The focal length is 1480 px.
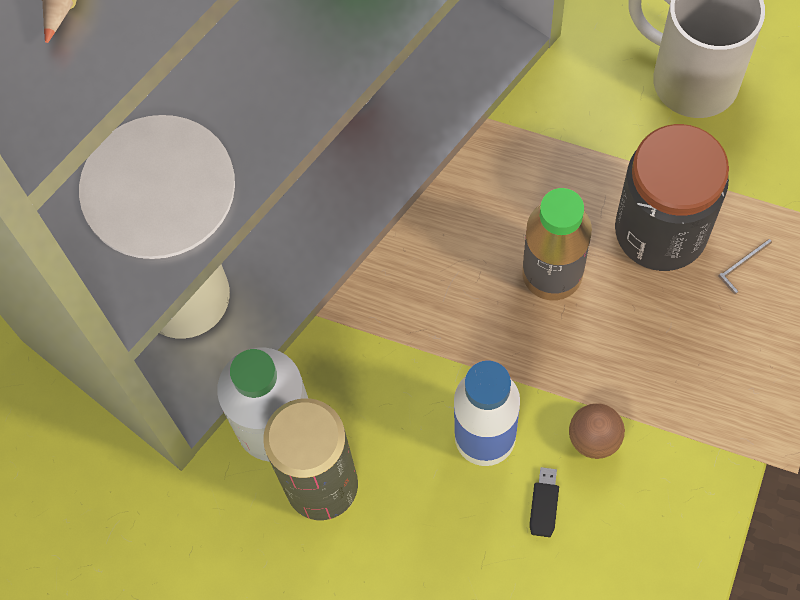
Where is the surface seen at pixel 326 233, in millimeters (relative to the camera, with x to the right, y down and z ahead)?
(-56, -51, 1133)

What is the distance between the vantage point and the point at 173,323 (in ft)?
3.51

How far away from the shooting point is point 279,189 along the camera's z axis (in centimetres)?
91.3

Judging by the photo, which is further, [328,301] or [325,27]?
[328,301]

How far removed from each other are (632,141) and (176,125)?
40.6cm

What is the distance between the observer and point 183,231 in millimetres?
896

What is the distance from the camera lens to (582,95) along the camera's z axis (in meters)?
1.18

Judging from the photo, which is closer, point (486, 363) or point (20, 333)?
point (486, 363)

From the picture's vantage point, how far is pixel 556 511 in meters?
1.06

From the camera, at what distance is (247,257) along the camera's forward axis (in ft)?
3.70

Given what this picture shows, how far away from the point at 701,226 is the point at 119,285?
16.49 inches

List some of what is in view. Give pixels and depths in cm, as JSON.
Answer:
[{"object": "USB stick", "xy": [544, 504], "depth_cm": 105.9}]

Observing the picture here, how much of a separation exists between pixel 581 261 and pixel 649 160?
89 mm

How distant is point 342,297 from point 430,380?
9.5 centimetres

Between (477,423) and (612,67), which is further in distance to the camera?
(612,67)

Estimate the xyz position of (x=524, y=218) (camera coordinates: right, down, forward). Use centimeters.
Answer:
(9.6, -6.3, 114.7)

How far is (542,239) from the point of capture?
3.409ft

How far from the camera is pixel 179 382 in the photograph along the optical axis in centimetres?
109.5
